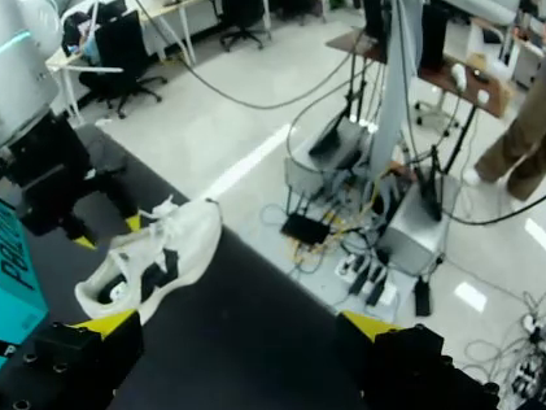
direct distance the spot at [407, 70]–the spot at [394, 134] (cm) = 25.3
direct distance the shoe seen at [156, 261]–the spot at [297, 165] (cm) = 88.3
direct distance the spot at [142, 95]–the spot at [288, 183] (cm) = 206.5
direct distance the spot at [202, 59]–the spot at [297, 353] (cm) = 326.1
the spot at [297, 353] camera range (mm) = 361
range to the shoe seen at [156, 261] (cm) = 38.0
